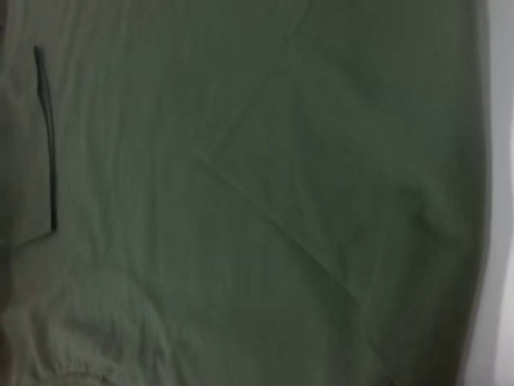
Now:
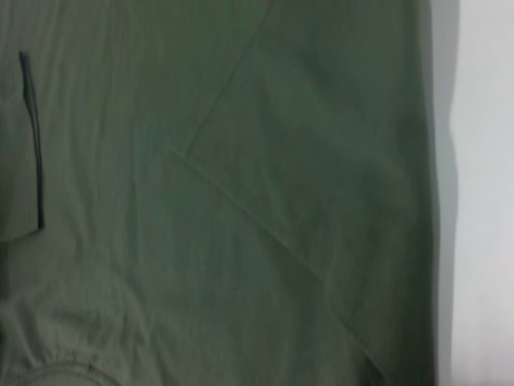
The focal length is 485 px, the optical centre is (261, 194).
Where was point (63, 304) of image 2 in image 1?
[75, 312]
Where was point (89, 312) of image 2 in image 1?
[104, 322]
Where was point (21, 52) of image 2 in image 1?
[36, 46]
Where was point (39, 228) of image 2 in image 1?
[52, 231]
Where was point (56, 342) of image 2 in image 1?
[68, 352]
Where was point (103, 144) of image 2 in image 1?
[121, 144]
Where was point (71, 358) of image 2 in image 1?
[83, 369]
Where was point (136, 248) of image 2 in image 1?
[157, 255]
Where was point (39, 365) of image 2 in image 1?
[49, 375]
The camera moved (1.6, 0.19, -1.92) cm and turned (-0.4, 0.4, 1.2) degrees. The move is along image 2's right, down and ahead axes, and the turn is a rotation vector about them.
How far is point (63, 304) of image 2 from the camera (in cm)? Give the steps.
In image 1: (75, 312)
Lens distortion: small
Corrected for the turn = (75, 312) rotated by (0.4, -0.4, -1.2) degrees = (74, 313)
Parallax in x = 74 − 63 = 11 px
Pixels from centre = 74 − 261 = -187 px
Depth = (focal length × move right − pixels from centre × move ahead) / parallax = (485 × 1.6 − (-187) × (-1.92)) / 11 = (776 − 359.04) / 11 = 416.96 / 11 = 37.9 cm
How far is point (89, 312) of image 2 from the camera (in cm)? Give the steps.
In image 1: (104, 322)
Lens distortion: small
Corrected for the turn = (104, 322) rotated by (0.4, -0.4, -1.2) degrees = (103, 322)
Parallax in x = 103 − 89 = 14 px
Pixels from centre = 103 − 261 = -158 px
Depth = (focal length × move right − pixels from centre × move ahead) / parallax = (485 × 1.6 − (-158) × (-1.92)) / 14 = (776 − 303.36) / 14 = 472.64 / 14 = 33.8 cm
